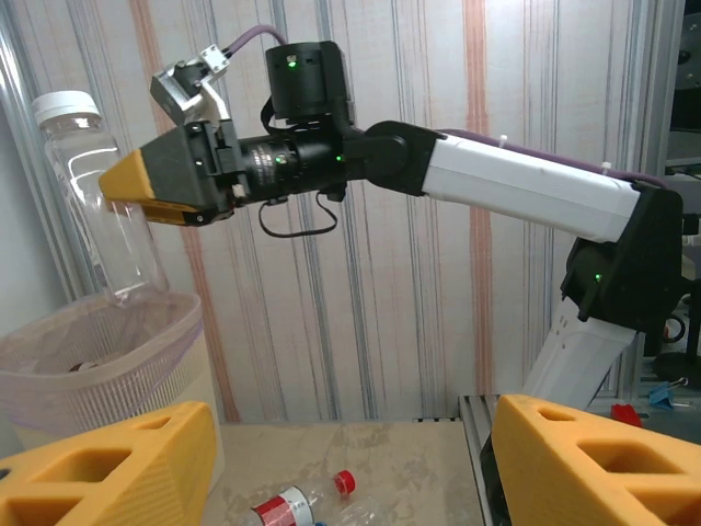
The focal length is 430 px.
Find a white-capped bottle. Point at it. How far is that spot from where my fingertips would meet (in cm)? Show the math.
Where the fingertips would meet: pixel (349, 416), depth ≈ 9.4 cm
White-capped bottle: pixel (81, 148), depth ≈ 32.6 cm
Ahead = object depth - fingertip depth = 32.6 - 9.4 = 23.2 cm
Right of the fingertips ≈ -20.5 cm
Down from the fingertips ≈ -12.0 cm
Straight-line distance = √(ahead² + right² + down²) = √(23.2² + (-20.5)² + (-12.0)²) = 33.2 cm
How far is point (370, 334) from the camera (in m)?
0.816
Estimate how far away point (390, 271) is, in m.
0.775
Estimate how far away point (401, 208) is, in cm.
73.9
